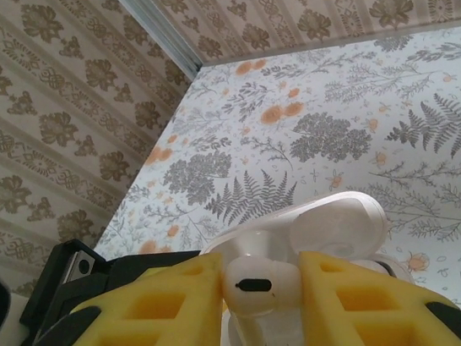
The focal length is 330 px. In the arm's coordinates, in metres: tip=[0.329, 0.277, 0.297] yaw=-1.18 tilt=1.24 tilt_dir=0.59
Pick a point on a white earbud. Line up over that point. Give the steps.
White earbud: at (255, 285)
Where the gripper would land: (261, 268)
Offset right in the image: about 0.003 m
Offset up in the image: about -0.008 m
Image right, in the arm's axes = (cos(yaw), sin(yaw)) = (cos(-1.18), sin(-1.18)) = (0.381, -0.925)
Image up, in the arm's axes = (-sin(yaw), cos(yaw)) = (0.925, 0.381)
Move = offset right * image right + offset up * image up = 0.003 * (0.381, -0.925) + (-0.008) * (0.925, 0.381) = (-0.006, -0.006) m
Goal = tip + move = (0.329, 0.277) + (-0.006, -0.006) = (0.323, 0.271) m
Length of the move = sqrt((-0.006)^2 + (-0.006)^2) = 0.008 m
Lined up to begin with (within 0.02 m)? 0.008 < 0.02, so yes
